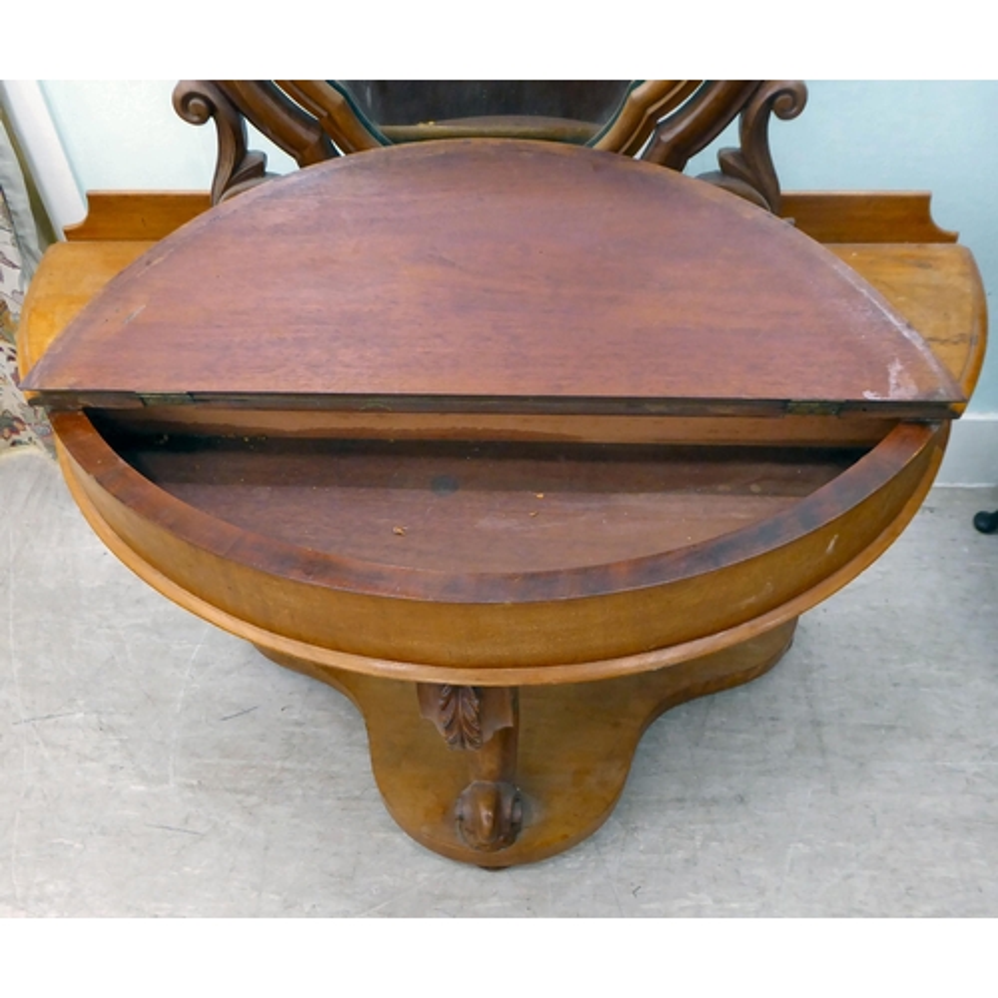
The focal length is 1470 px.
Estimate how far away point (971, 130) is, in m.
2.131
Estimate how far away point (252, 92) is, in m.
1.913
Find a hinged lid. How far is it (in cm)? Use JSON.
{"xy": [496, 300], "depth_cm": 165.1}
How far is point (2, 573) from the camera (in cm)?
241.2
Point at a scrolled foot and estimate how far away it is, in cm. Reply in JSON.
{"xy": [490, 815], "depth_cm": 187.9}
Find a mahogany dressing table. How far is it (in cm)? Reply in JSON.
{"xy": [501, 444], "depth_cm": 162.9}
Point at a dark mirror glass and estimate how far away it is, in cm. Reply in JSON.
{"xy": [488, 108], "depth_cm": 196.9}
